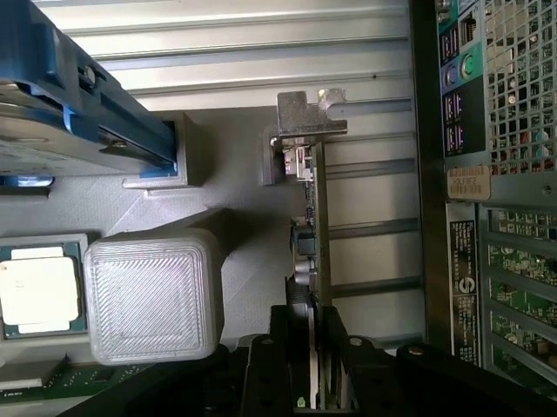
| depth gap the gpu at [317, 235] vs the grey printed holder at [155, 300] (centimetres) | 6.7 |
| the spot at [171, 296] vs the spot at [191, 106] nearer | spot at [171, 296] |
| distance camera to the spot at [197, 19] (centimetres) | 21.2 |
